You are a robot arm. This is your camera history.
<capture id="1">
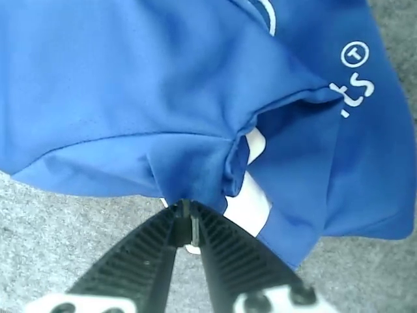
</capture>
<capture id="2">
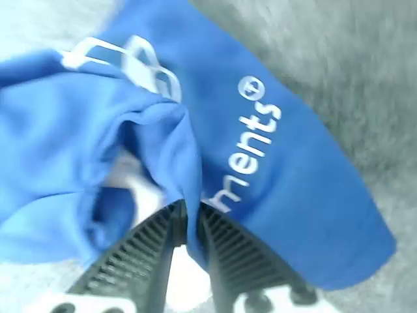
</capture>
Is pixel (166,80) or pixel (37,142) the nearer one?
Pixel (37,142)
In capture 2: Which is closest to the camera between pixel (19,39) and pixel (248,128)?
Pixel (248,128)
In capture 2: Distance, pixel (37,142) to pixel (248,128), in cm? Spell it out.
Eleven centimetres
